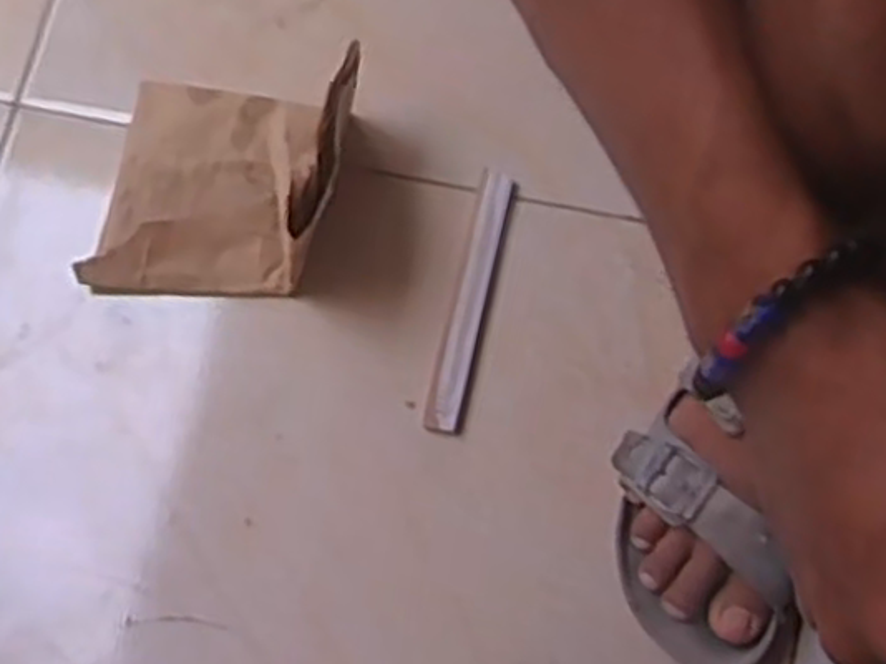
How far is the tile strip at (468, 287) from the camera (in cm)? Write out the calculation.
Opposite edges: (499, 171), (438, 434)
True size ≈ 15.1 cm
Size in pixels = sqrt((499 - 438)^2 + (434 - 171)^2) = 270 px
Focal length ≈ 1090 px
Depth = focal length * true size / size in pixels = 1090 * 15.1 / 270 = 61.0 cm
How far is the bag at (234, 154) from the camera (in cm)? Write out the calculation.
Opposite edges: (77, 280), (359, 44)
True size ≈ 19.9 cm
Size in pixels = sqrt((359 - 77)^2 + (280 - 44)^2) = 368 px
Depth = focal length * true size / size in pixels = 1090 * 19.9 / 368 = 58.9 cm
